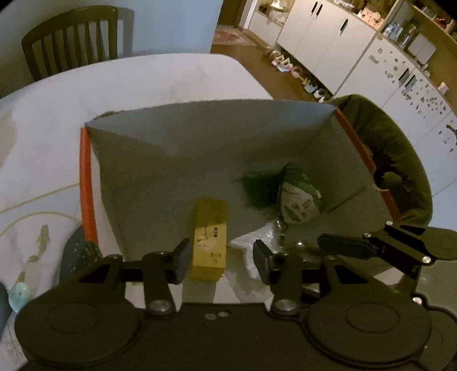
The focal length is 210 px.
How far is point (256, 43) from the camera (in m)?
2.143
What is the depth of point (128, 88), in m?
0.304
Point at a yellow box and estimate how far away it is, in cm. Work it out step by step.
Location: (210, 236)
Endpoints: (206, 280), (214, 199)
Span in pixels = sqrt((214 - 206)^2 + (280 - 199)^2) = 81 px
Actual span: about 8.3 cm
Distance from the camera = focal length * actual span / span in pixels = 210 * 8.3 / 81 = 21.5 cm
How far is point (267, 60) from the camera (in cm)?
198.7
